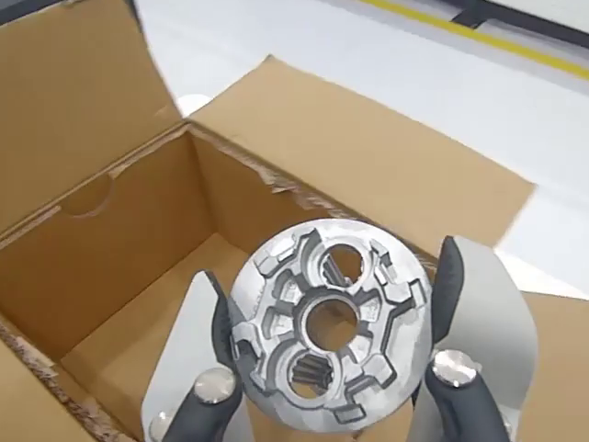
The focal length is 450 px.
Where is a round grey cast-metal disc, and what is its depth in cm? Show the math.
Position in the image: (345, 386)
Endpoints: (326, 219), (335, 430)
Size in the image = sqrt((335 - 326)^2 + (430 - 219)^2) = 211 px
Real size: about 5.1 cm
Depth = focal length * real size / size in the image = 450 * 5.1 / 211 = 10.9 cm
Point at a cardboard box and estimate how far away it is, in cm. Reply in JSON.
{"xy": [39, 151], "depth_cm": 33.7}
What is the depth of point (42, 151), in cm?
33.9
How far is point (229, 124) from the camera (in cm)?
41.0
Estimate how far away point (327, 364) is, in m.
0.104
